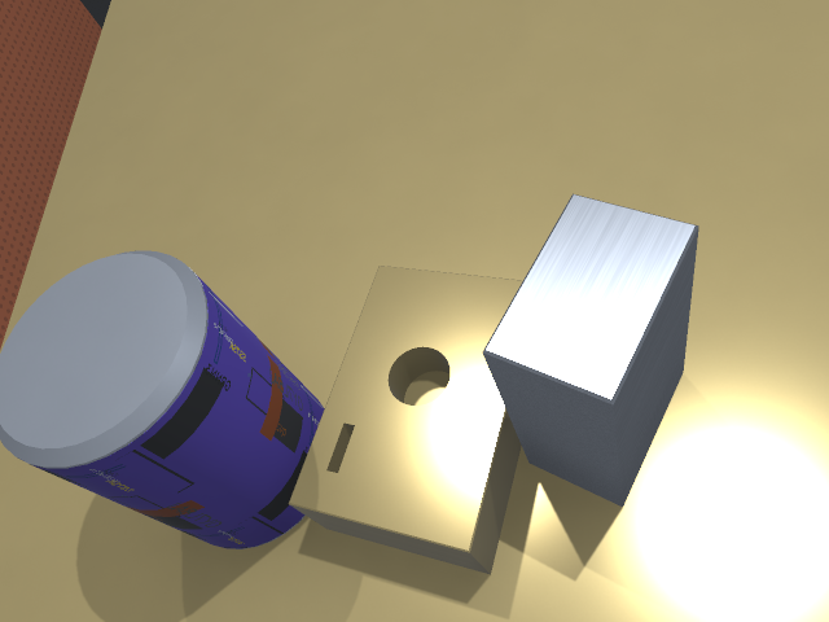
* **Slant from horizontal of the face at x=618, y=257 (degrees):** 0
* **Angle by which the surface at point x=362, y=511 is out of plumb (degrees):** 90
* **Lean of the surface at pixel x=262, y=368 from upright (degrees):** 0
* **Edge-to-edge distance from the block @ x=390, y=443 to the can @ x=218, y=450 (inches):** 0.2
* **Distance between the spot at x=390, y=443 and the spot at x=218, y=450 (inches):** 2.4
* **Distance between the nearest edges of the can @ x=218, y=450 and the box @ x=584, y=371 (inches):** 3.1
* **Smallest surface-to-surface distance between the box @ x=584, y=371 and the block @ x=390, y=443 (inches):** 0.2
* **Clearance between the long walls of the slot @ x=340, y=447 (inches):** 0.2
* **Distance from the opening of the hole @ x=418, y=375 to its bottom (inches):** 0.8
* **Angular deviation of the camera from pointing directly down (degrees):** 35
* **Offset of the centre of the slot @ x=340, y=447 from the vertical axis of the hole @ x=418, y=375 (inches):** 1.5
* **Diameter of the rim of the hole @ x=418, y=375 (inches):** 0.9
